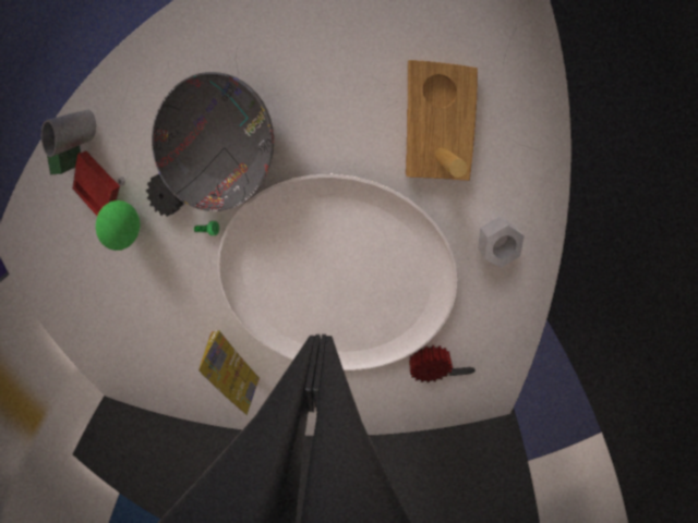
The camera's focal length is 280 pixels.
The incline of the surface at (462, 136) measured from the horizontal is 0°.
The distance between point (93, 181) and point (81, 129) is 6.7cm.
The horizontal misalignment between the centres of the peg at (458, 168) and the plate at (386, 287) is 16.7cm.
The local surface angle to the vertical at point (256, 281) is 90°.
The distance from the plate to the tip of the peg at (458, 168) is 4.5cm.
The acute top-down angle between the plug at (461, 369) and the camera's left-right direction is 5°.
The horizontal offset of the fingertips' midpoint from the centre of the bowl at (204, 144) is 13.5cm.
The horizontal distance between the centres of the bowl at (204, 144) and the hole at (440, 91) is 18.1cm.
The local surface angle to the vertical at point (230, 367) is 0°.
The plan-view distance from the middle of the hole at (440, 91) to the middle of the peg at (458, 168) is 5.1cm.
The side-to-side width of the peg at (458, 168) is 1.2cm.
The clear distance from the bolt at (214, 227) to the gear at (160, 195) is 2.5cm.
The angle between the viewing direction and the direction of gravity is 33°.
